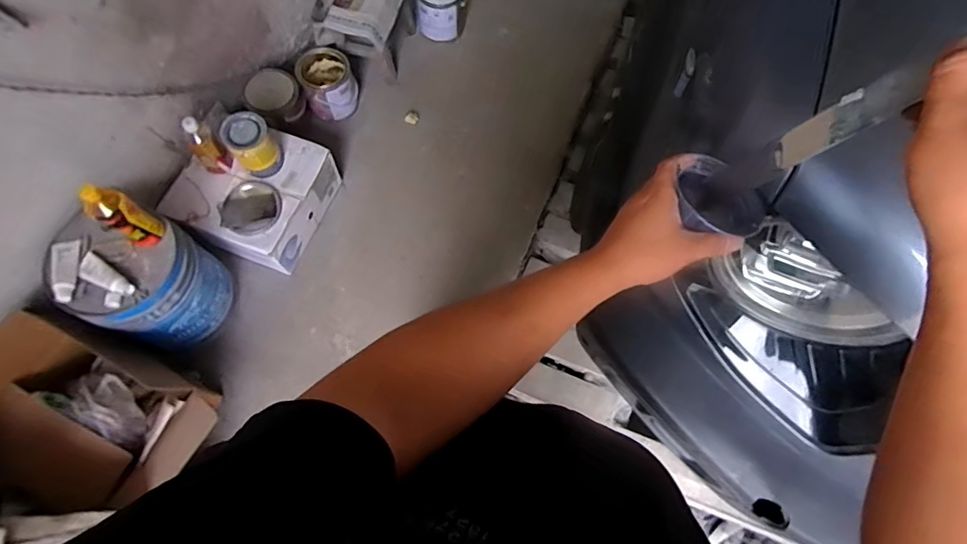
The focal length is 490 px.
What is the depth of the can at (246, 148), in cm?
123.0
